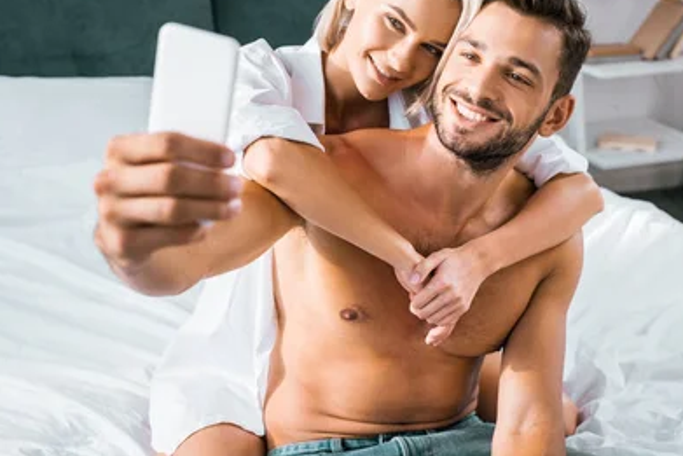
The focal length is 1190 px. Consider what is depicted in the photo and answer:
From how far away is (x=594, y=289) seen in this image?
98.1 inches

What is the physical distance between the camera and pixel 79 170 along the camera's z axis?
2.88 metres

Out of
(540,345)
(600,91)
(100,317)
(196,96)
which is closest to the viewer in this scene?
(196,96)

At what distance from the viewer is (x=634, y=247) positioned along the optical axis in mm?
2664

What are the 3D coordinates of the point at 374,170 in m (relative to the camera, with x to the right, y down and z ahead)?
(0.05, -0.08, 1.74)

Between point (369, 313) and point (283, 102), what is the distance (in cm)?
39

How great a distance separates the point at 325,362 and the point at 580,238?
0.44m

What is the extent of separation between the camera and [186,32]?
806mm

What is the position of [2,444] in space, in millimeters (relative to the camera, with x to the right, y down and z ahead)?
(-530, 338, 1866)

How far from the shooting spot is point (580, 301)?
2445mm

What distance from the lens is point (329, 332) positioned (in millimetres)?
1724

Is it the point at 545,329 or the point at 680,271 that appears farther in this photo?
the point at 680,271

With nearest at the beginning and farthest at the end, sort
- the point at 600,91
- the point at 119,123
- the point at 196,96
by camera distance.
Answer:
the point at 196,96, the point at 119,123, the point at 600,91

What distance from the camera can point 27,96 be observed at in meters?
2.95

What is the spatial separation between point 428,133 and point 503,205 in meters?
0.18

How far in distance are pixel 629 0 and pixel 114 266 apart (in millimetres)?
3463

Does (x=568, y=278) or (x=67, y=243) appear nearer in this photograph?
(x=568, y=278)

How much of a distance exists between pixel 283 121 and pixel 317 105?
0.35m

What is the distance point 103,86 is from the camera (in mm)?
3027

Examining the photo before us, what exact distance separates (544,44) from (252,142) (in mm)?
413

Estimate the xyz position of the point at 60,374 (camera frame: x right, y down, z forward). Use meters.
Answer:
(-0.51, 0.26, 2.15)

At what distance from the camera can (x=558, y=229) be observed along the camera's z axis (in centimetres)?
172
